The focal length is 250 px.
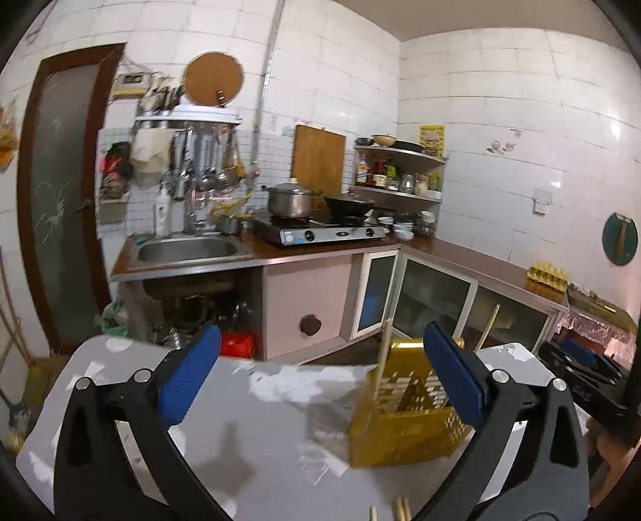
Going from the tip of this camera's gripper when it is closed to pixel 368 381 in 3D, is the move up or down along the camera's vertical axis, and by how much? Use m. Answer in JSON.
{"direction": "down", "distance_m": 0.110}

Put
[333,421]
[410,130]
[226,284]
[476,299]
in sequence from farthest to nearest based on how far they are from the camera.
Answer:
1. [410,130]
2. [476,299]
3. [226,284]
4. [333,421]

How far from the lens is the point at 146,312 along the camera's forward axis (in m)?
0.884

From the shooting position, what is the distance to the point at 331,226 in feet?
4.291

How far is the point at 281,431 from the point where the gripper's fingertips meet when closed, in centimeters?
26.8

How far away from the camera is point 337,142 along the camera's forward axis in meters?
1.703

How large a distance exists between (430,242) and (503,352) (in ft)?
4.308

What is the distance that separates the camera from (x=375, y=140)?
1.691 meters

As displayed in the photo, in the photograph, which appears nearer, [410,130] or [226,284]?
[226,284]

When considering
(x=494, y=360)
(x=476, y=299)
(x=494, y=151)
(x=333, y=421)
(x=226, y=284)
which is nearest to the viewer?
(x=333, y=421)

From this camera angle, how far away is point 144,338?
34.05 inches

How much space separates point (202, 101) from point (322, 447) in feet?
5.046

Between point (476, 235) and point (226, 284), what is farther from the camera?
point (476, 235)

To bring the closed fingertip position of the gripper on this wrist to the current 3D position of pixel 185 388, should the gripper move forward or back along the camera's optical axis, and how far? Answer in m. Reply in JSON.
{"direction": "back", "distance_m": 0.060}

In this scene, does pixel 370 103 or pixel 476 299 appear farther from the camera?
pixel 370 103

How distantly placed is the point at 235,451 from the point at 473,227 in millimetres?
1959

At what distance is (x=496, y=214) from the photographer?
146.3 centimetres

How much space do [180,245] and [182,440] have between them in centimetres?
97.7

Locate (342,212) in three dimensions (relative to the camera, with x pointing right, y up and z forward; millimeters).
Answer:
(133, 258, 1470)

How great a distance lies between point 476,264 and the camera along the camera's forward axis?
1.285 m

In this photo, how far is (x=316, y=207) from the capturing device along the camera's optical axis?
1669 millimetres

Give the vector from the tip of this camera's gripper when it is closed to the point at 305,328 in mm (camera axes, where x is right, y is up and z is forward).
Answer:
(-80, -369, 1191)

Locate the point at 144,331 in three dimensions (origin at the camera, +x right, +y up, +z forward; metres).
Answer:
(-0.792, -0.343, 0.866)

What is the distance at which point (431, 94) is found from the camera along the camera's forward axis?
169.9cm

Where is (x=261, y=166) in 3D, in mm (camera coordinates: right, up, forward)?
(-369, 553, 1439)

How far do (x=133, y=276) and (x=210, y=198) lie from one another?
717mm

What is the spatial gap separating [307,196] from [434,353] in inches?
47.30
